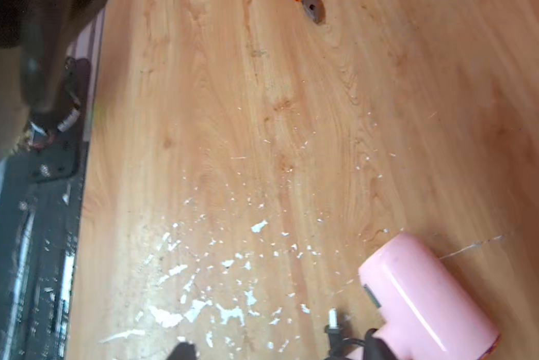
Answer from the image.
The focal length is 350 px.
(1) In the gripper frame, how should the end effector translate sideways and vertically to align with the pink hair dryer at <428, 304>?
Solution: right: 12.7 centimetres and down: 15.1 centimetres
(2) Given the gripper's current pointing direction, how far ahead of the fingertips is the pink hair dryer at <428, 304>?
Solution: 15.7 centimetres
